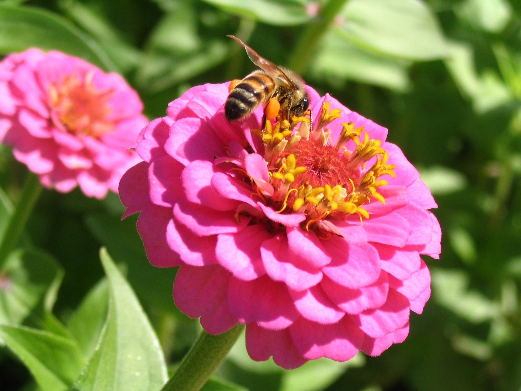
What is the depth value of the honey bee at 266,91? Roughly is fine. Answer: Approx. 13 centimetres
